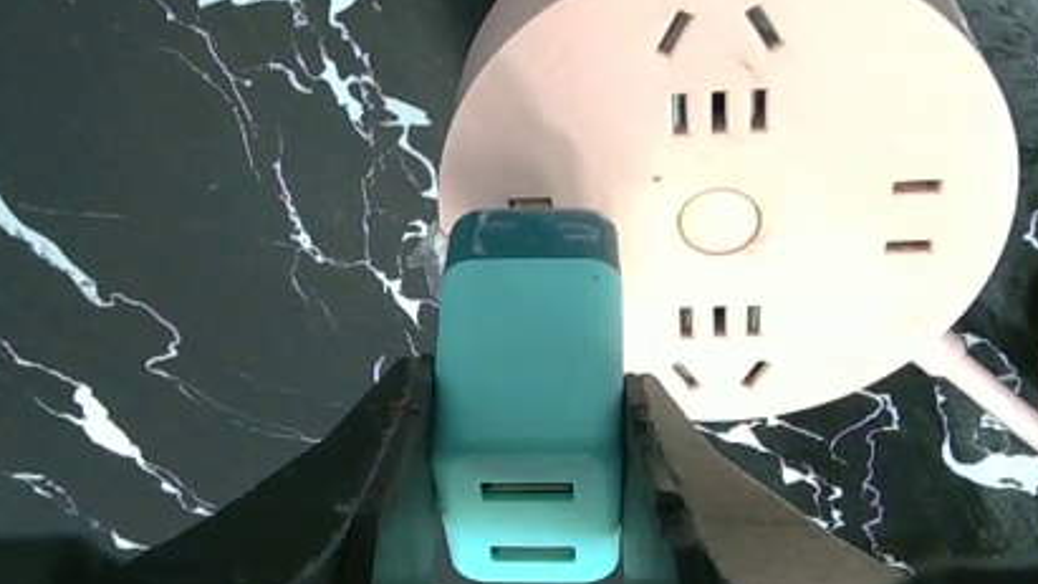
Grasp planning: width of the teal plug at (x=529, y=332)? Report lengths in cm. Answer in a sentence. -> The physical width of the teal plug at (x=529, y=332) comes out to 2.4 cm.
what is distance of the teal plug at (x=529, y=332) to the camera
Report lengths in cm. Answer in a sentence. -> In this image, the depth of the teal plug at (x=529, y=332) is roughly 13.2 cm.
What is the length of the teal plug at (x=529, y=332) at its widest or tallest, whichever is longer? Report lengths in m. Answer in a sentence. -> Judging from the image, the teal plug at (x=529, y=332) is about 0.053 m long.
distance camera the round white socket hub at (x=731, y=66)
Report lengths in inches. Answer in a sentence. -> The depth of the round white socket hub at (x=731, y=66) is 6.1 in.
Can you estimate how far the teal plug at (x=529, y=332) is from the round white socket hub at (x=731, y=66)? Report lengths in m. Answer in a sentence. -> A straight line from the round white socket hub at (x=731, y=66) to the teal plug at (x=529, y=332) would be 0.055 m long.
